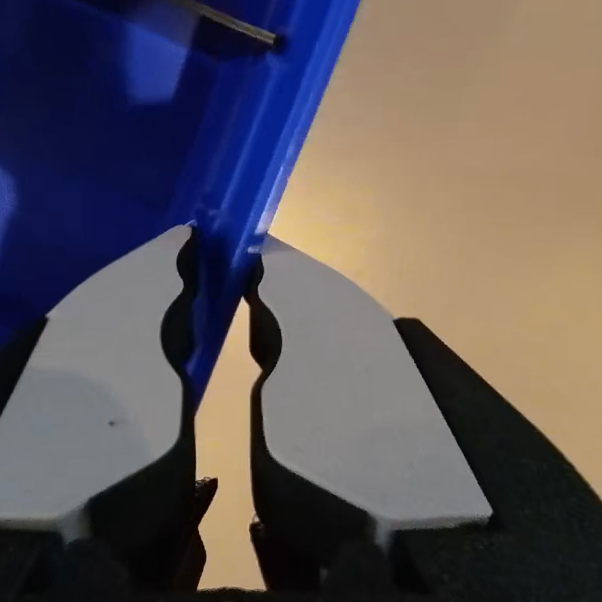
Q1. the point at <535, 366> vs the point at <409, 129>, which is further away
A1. point at <535, 366>

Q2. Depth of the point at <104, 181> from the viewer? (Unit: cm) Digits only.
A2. 19.4

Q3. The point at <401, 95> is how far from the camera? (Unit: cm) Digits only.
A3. 21.1

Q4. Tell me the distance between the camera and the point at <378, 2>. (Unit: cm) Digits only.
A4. 19.7

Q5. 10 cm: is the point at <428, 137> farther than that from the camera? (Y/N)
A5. Y

